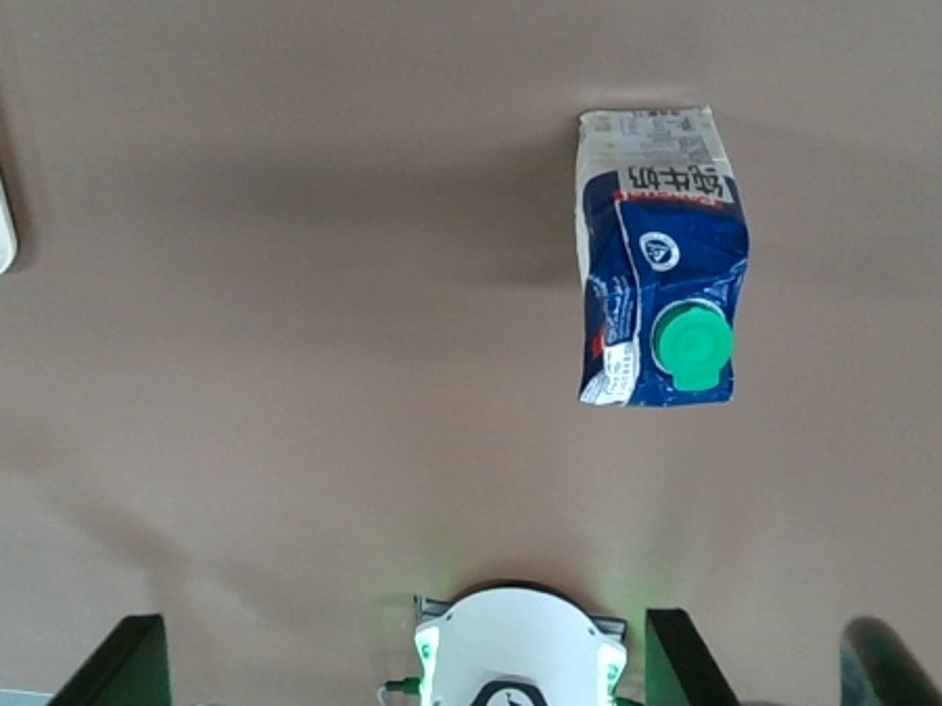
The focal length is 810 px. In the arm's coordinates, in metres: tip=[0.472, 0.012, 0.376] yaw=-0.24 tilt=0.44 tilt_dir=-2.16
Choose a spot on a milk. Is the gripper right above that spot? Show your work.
Milk: at (663, 257)
Spot straight below the gripper: (536, 113)
Gap right in the image ~ 0.064 m
Gap up in the image ~ -0.007 m
Image right, in the arm's axes = (cos(yaw), sin(yaw)) = (cos(-0.24), sin(-0.24)) = (0.971, -0.238)
Image up, in the arm's axes = (-sin(yaw), cos(yaw)) = (0.238, 0.971)
Move = gap right * image right + gap up * image up = 0.064 * (0.971, -0.238) + (-0.007) * (0.238, 0.971) = (0.060, -0.022) m
Target = tip + move = (0.472, 0.012) + (0.060, -0.022) = (0.532, -0.010) m
Length of the move = sqrt(0.060**2 + (-0.022)**2) = 0.064 m
Lined up (within 0.02 m)? 0.064 >= 0.02, so no
